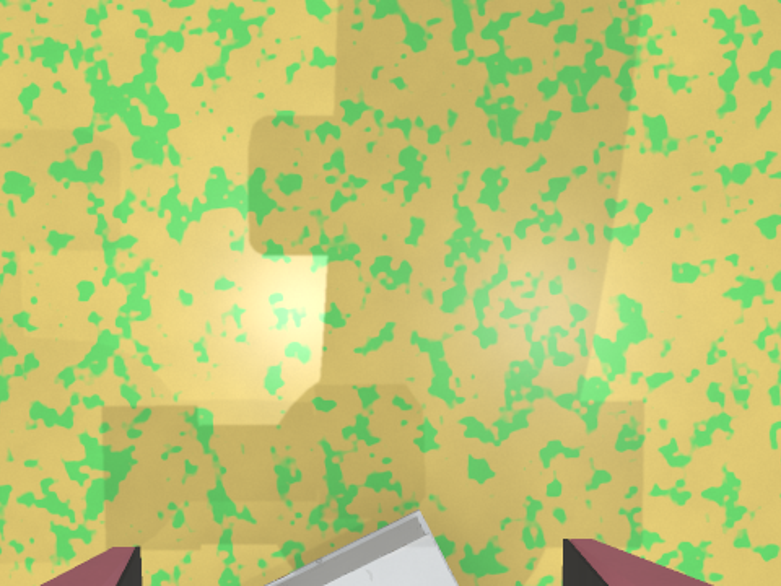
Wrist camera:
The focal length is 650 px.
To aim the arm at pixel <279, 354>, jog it 20 millimeters to the left and 36 millimeters up.
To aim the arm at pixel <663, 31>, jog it 111 millimeters to the right and 147 millimeters up.
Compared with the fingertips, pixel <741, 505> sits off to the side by 142 millimeters to the right.
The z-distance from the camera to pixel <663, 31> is 220 millimeters.
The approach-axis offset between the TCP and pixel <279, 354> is 78 millimeters.
